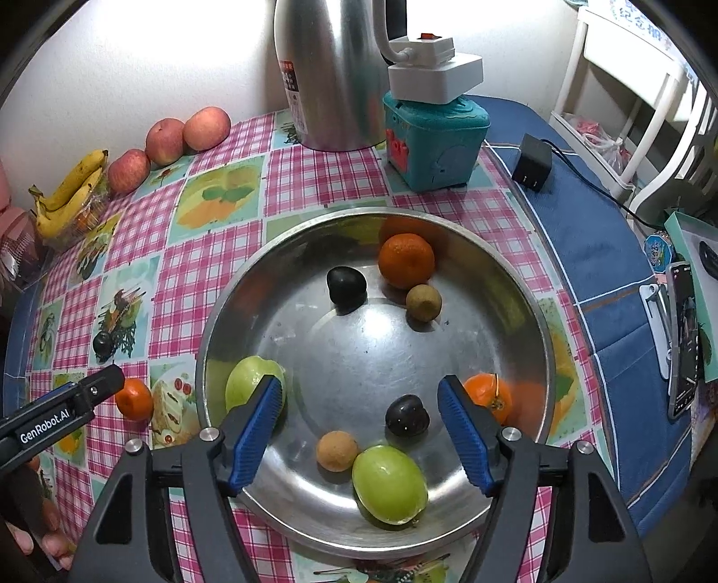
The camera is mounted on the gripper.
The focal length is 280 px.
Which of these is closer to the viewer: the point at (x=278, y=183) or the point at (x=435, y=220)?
The point at (x=435, y=220).
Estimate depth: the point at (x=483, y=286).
18.6 cm.
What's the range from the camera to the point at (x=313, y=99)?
22.3 cm.
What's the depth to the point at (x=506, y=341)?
17.6 cm.
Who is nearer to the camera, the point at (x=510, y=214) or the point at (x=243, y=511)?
The point at (x=243, y=511).
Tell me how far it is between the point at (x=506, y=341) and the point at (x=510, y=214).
13.8 cm.
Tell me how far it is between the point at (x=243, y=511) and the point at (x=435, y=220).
25.7 cm.
